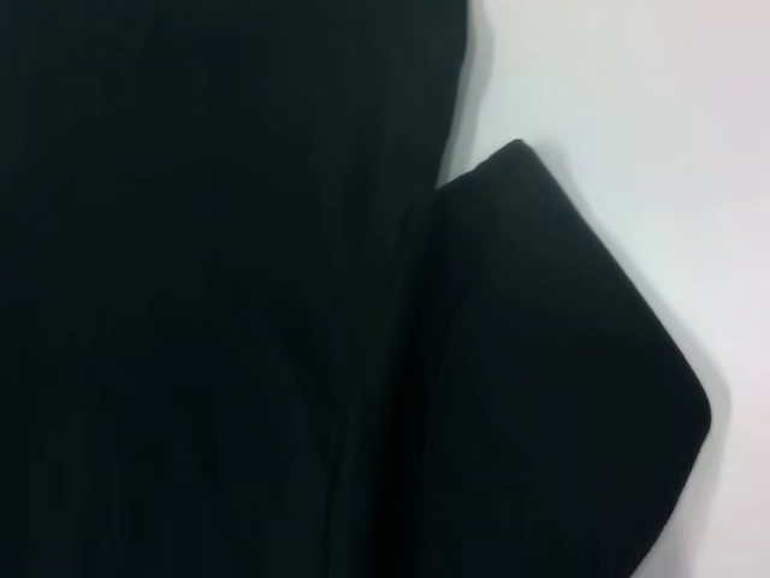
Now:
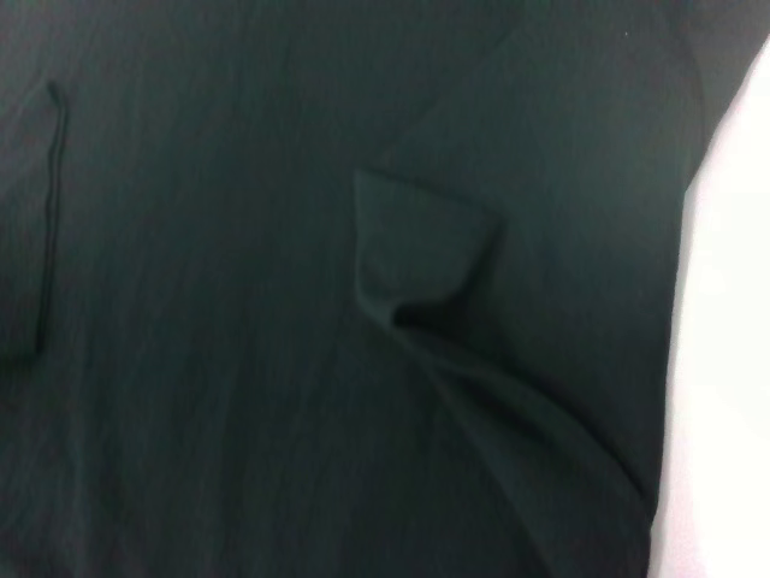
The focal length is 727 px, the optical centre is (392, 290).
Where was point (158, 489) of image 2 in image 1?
out of view
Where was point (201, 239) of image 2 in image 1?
out of view
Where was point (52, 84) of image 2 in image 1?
out of view
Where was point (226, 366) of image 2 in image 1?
out of view
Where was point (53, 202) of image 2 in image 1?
out of view
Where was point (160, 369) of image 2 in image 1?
out of view
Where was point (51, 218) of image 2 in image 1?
out of view
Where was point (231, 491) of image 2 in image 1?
out of view
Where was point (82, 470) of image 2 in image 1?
out of view
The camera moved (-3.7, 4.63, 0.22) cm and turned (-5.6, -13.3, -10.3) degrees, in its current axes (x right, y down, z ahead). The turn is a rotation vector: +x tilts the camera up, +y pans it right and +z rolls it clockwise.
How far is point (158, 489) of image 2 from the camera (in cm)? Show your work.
Match in image 1: out of view, so can't triangulate
Depth by eye: about 28.6 cm
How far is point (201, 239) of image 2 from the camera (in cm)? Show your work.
Match in image 1: out of view, so can't triangulate
Depth by eye: about 32.7 cm
